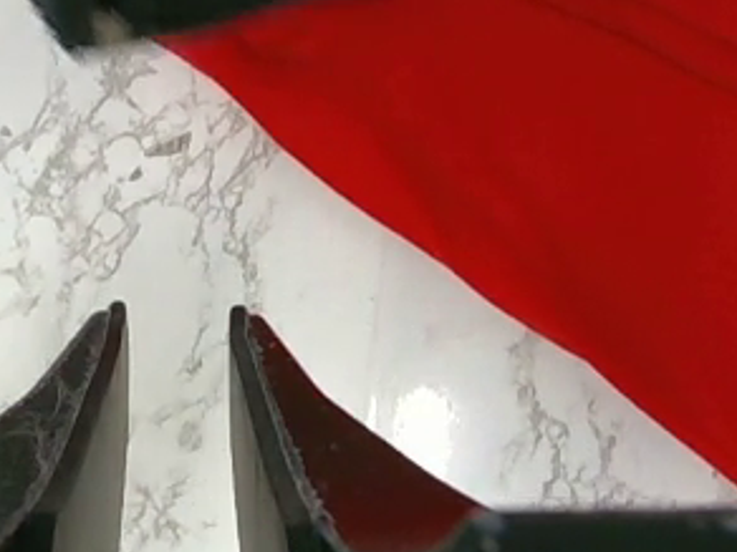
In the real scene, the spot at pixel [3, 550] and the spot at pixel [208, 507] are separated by 0.372 m, point to point.
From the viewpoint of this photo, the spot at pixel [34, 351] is 0.471 m away.
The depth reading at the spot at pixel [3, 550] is 0.064 m.
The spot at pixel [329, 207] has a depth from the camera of 0.424 m.
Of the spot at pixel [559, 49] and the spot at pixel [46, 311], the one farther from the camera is the spot at pixel [46, 311].
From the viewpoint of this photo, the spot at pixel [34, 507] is 0.077 m away.
